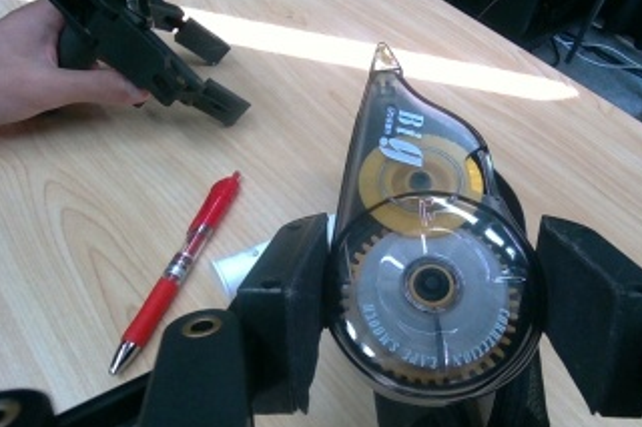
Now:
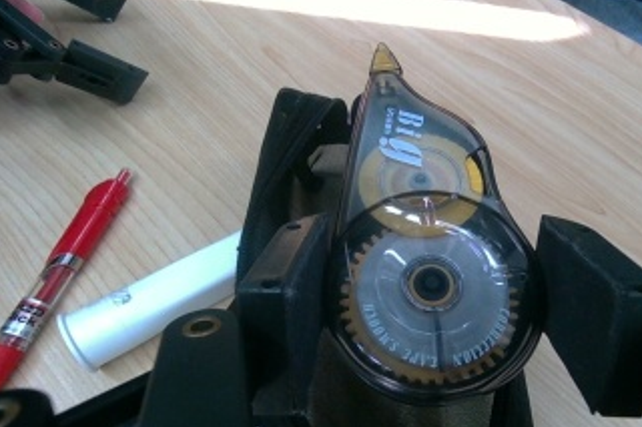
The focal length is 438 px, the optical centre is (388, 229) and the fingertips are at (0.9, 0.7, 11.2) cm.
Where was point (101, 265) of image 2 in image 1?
[223, 237]
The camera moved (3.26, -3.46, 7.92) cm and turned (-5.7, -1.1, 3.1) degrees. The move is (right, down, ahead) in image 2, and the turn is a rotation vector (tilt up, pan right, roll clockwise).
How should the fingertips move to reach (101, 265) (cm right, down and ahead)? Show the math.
Same point in image 1: (223, 237)
Lens distortion: small
Without the rotation = (223, 237) rotated by (5.7, 1.1, -3.1) degrees = (232, 202)
Parallax in x = 232 - 101 = 131 px
Pixels from centre = 232 - 388 = -156 px
Depth = (focal length * move right - pixels from centre * move ahead) / parallax = (438 * 3.26 - (-156) * 7.92) / 131 = (1427.88 - (-1235.52)) / 131 = 2663.4 / 131 = 20.3 cm
Right of the camera = (x - centre x) * depth / focal length = (101 - 388) * 20.3 / 438 = -13.3 cm
Down from the camera = (y - centre y) * depth / focal length = (265 - 229) * 20.3 / 438 = 1.7 cm
Offset = (right, down, depth) - fingertips = (-13.3, 1.7, 20.3) - (0.9, 0.7, 11.2) = (-14.2, 1.0, 9.1) cm
If I closed now, would that point be between the fingertips? no
